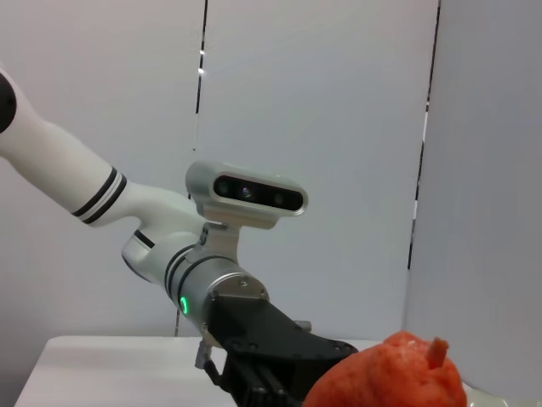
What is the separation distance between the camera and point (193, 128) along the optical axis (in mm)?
842

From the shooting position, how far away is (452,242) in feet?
2.70

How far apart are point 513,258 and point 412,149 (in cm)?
28.8

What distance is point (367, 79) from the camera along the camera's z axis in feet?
2.91

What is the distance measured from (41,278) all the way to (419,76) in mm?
706

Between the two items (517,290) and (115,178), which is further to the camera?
(517,290)

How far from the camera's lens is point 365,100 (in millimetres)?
890

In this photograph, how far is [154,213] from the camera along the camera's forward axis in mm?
503

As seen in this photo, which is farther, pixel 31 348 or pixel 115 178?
pixel 31 348

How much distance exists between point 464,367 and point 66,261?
0.63 metres

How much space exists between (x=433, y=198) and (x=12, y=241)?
0.68 m

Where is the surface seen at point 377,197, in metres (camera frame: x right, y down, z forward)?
(0.189, -0.011, 0.911)

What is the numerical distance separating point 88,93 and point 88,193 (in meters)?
0.38

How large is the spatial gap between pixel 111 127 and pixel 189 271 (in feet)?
1.52

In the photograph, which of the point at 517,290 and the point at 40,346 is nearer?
the point at 517,290

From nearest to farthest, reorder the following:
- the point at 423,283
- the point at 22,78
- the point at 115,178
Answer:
the point at 115,178 < the point at 22,78 < the point at 423,283

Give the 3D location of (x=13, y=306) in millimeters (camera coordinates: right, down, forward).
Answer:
(-393, 158, 798)

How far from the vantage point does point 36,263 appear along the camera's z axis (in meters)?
0.80

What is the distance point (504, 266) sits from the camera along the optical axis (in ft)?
2.33

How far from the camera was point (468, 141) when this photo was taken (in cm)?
80.2

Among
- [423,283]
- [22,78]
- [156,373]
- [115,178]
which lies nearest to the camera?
[115,178]

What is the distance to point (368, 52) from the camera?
88.3 cm

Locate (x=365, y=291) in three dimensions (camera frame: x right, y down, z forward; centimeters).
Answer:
(17.0, 15.8, 92.5)
